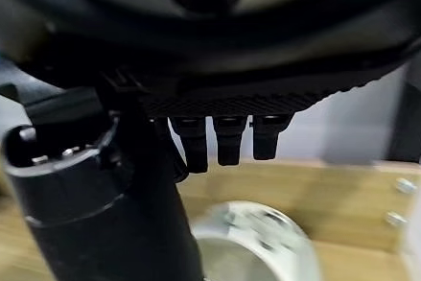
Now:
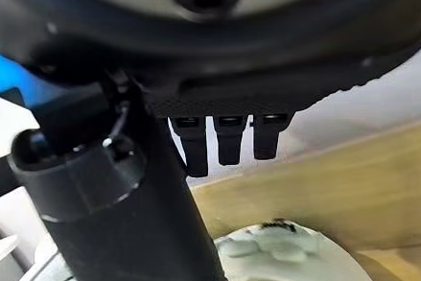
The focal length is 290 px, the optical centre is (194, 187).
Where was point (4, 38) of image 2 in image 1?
on the gripper
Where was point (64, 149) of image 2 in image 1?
on the gripper
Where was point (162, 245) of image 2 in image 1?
on the gripper
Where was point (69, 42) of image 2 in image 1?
on the gripper
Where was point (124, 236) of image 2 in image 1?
on the gripper
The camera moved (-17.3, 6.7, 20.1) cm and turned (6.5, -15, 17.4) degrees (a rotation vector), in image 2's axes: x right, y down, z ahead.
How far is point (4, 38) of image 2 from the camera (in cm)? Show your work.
Same point in image 1: it moves with the camera, so can't triangulate
Estimated depth: about 5.1 cm
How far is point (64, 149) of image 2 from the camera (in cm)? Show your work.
Same point in image 1: it moves with the camera, so can't triangulate
Estimated depth: about 6.1 cm
